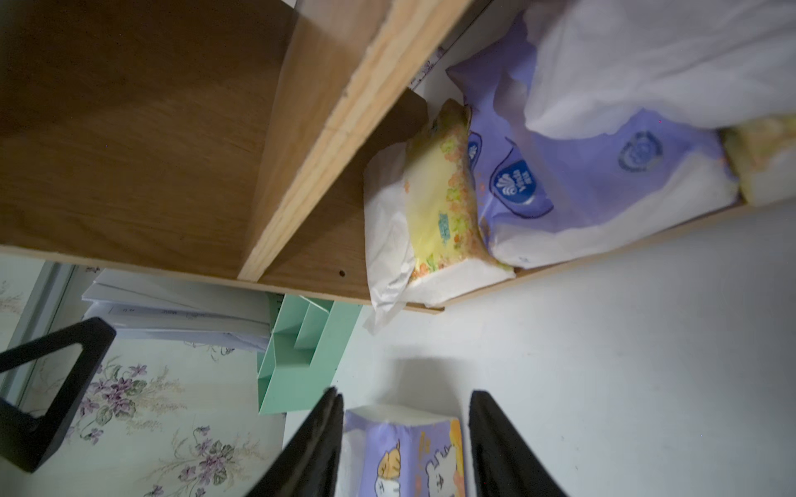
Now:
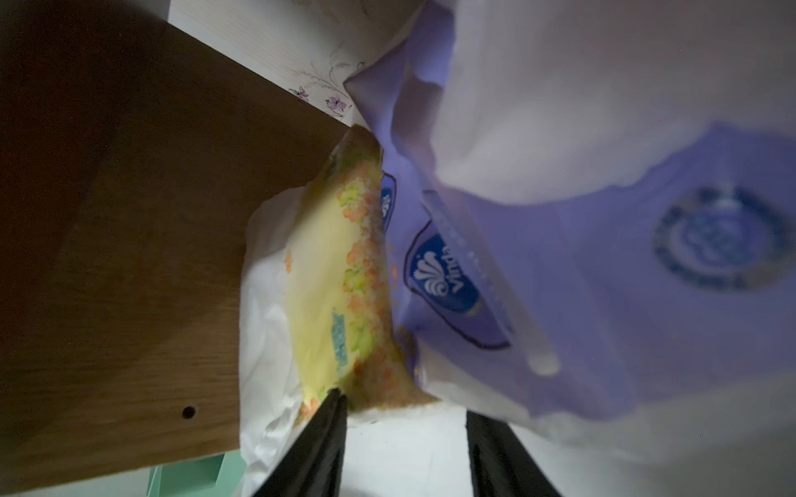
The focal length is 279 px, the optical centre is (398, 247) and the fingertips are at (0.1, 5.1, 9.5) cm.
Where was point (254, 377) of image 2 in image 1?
[379, 258]
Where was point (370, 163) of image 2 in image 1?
[460, 126]
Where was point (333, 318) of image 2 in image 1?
[440, 216]
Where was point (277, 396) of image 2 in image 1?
[396, 267]
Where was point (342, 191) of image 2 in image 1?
[443, 143]
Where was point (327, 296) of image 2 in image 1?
[435, 204]
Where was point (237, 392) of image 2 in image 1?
[365, 269]
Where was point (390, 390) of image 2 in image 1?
[475, 250]
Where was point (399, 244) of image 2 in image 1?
[485, 171]
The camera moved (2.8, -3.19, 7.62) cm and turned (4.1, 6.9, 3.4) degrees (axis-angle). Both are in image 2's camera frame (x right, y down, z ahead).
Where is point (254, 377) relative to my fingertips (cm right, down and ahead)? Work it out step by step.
Match in image 1: (379, 258)
Lens distortion: small, but non-square pixels can throw off triangulation
Depth ≈ 12.6 cm
Right of the camera ≈ -6.5 cm
Down from the camera ≈ 5.5 cm
From the fingertips = (right, down, depth) - fingertips = (-6.5, 5.5, 12.6) - (0.1, 5.1, 9.5) = (-6.6, 0.4, 3.1) cm
Between the fingers? no
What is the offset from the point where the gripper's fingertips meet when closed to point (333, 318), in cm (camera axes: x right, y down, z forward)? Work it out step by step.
Match in image 1: (440, 216)
Lens distortion: small, but non-square pixels can throw off triangulation
Depth ≈ 10.5 cm
Right of the camera ≈ -2.4 cm
Down from the camera ≈ 2.5 cm
From the fingertips = (right, down, depth) - fingertips = (-2.4, 2.5, 10.5) - (0.1, 5.1, 9.5) = (-2.5, -2.6, 1.0) cm
Between the fingers? no
